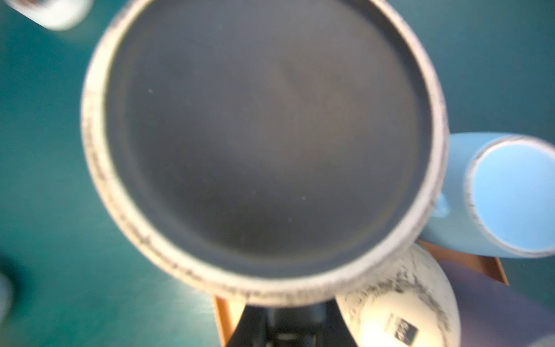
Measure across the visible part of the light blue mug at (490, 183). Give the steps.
Real size ≈ 6.4 cm
Endpoints: (486, 255), (493, 132)
Size in pixels = √((493 − 486)² + (255 − 132)²) = 123 px
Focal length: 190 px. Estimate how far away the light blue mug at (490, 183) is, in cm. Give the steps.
Distance = focal length × real size / size in pixels = 190 × 6.4 / 123 = 9.9 cm
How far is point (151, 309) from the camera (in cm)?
20.8
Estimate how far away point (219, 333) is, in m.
0.200
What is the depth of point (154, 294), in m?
0.209
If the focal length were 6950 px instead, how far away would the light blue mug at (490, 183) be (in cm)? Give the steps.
Distance = focal length × real size / size in pixels = 6950 × 6.4 / 123 = 361.6 cm
